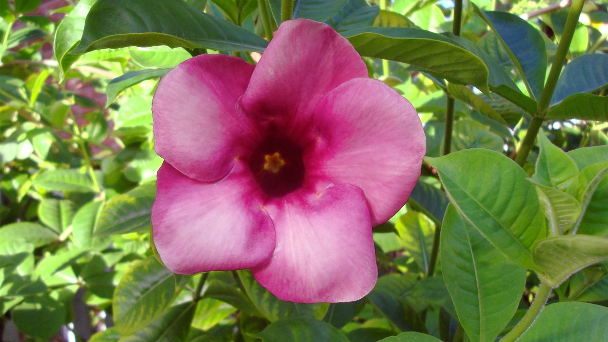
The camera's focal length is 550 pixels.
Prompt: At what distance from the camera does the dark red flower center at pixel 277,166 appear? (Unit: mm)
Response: 181

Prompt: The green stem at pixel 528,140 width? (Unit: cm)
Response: 0.4

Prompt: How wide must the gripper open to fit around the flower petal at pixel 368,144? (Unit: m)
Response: 0.034

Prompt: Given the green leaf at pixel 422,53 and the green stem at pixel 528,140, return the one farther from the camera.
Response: green stem

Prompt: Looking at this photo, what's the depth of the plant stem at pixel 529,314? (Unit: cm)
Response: 12.8

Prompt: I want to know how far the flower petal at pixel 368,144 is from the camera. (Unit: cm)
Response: 13.8

